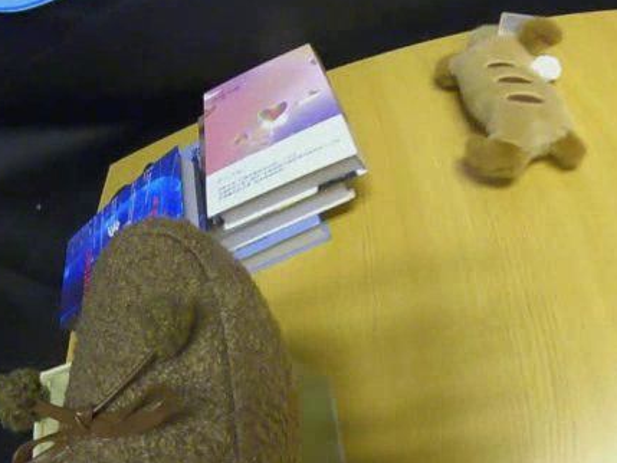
The distance between the lens and the surface at (345, 351) is 41.8 centimeters.
Measured from the camera, the tan plush toy @ (509, 101) is 41.5 centimeters away.
In camera coordinates, the surface at (154, 26) has a depth of 63.4 centimeters.
Of the two, the storage box @ (327, 432) and the surface at (19, 156), the farther is the surface at (19, 156).
